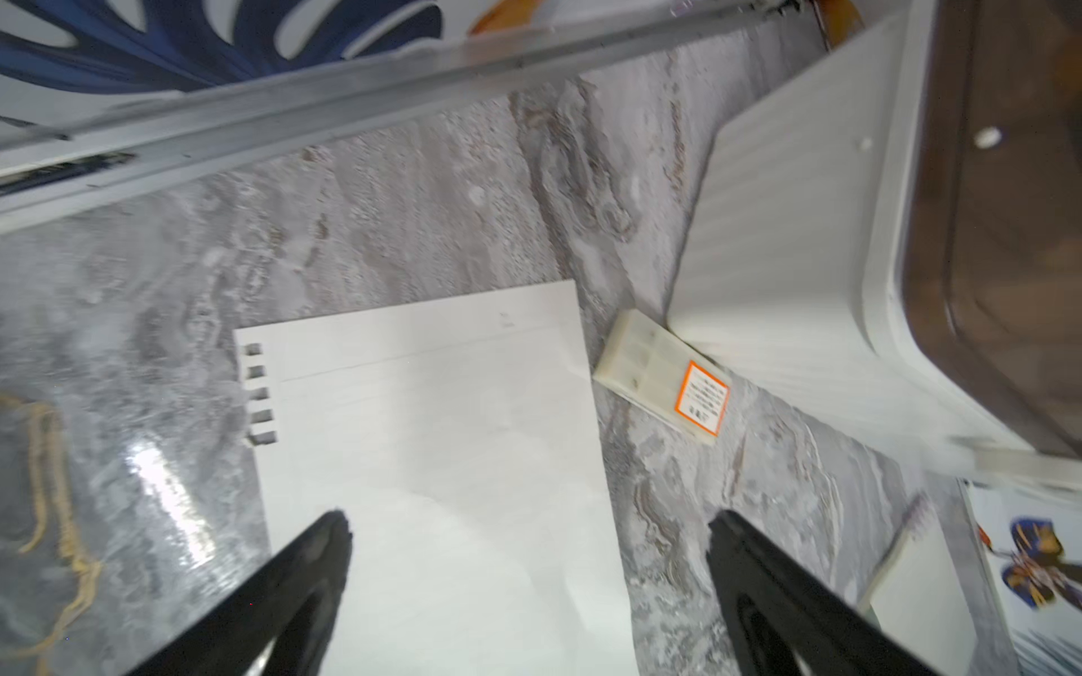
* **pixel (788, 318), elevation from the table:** 93 mm
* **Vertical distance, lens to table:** 210 mm
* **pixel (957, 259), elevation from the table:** 149 mm
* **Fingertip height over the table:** 119 mm
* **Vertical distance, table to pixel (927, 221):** 141 mm
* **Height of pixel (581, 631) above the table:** 0 mm
